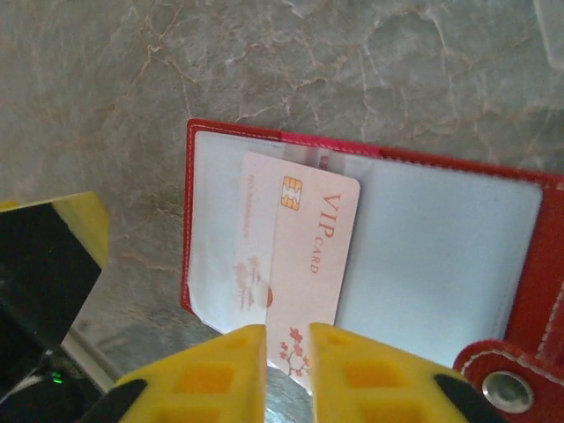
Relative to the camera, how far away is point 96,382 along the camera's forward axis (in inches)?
12.81

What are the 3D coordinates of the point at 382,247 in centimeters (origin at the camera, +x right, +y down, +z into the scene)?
(3.3, 1.3, 11.9)

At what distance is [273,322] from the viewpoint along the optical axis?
0.158m

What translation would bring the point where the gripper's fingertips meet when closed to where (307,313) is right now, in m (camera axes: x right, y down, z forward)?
(0.009, 0.009, 0.051)

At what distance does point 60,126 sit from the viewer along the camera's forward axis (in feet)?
0.951

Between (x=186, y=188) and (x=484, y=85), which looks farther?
(x=186, y=188)

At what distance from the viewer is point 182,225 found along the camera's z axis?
7.62 inches

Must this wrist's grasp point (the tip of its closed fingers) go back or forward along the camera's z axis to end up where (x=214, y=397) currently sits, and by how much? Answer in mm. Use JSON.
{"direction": "back", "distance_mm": 34}

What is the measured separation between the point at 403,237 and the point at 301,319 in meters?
0.060

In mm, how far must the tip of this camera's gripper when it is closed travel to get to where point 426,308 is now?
49

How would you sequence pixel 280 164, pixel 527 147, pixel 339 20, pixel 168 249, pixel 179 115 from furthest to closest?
pixel 168 249 → pixel 179 115 → pixel 280 164 → pixel 339 20 → pixel 527 147

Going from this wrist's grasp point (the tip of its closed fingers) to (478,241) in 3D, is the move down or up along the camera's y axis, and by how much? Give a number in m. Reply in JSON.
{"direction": "up", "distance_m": 0.026}

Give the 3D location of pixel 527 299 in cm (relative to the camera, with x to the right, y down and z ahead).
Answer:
(6.5, 2.4, 9.2)

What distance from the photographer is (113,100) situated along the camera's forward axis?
0.736ft

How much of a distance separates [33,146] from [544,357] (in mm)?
421

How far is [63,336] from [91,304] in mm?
192

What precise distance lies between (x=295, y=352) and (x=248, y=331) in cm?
7.8

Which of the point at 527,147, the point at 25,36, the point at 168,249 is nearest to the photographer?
the point at 527,147

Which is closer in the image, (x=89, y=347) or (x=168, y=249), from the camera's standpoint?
(x=168, y=249)

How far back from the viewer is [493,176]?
9.5cm

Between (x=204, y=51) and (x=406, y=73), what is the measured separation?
0.327 feet

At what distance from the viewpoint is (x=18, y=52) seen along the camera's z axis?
0.330 metres

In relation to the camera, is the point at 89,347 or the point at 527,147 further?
the point at 89,347

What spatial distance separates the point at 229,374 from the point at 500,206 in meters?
0.082

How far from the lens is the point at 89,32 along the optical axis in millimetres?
232

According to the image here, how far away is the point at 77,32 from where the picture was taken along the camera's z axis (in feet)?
0.797

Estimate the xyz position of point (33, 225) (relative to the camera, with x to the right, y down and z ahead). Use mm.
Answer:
(-95, 6, 129)
